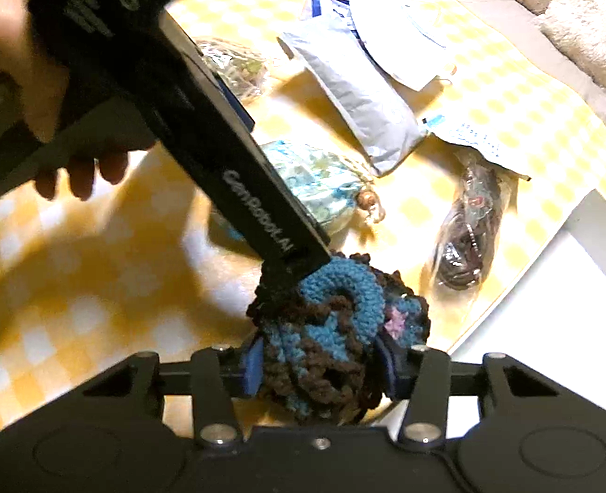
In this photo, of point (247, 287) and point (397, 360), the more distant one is point (247, 287).
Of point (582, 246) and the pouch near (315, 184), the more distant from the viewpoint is point (582, 246).
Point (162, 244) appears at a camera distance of 21 centimetres.
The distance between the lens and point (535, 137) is 30 centimetres.
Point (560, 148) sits 29 centimetres from the camera.
